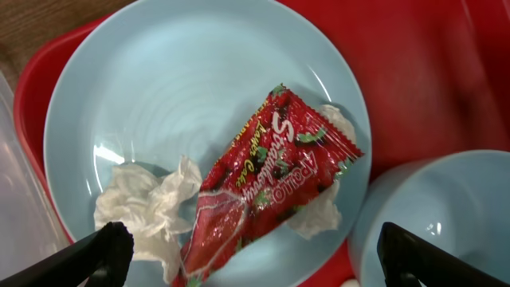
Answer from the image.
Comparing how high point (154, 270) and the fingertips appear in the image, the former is lower.
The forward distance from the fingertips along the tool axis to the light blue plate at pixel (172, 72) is 91mm.
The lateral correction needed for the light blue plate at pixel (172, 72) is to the left.
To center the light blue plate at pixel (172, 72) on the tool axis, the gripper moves 50mm left and 42mm up.
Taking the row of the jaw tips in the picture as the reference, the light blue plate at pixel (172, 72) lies above it.
